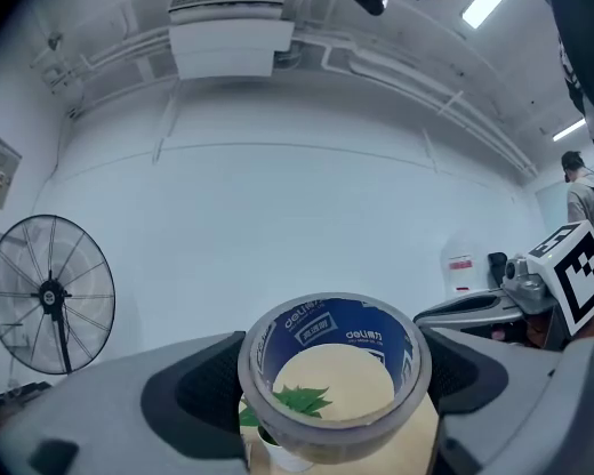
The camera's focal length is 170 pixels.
<question>Could you estimate how far the surface at [344, 248] is from the camera? Give it in centimetres. Round it.</question>
<answer>108cm.</answer>
<question>Could you estimate how far the surface at [392, 230] is from the camera? Give it in centimetres. Round it.</question>
<answer>116cm.</answer>
<question>Could you estimate how far the surface at [330, 238] is from the camera? Give it in centimetres. Round it.</question>
<answer>109cm.</answer>
<question>Could you estimate how far the surface at [328, 283] is from the camera? Give it in centimetres. Round it.</question>
<answer>100cm.</answer>
<question>Could you estimate how far the surface at [451, 126] is from the camera? Give it in centimetres. Round it.</question>
<answer>189cm.</answer>
<question>Could you estimate how far the surface at [323, 284] is from the camera? Give it in centimetres. Round it.</question>
<answer>99cm.</answer>
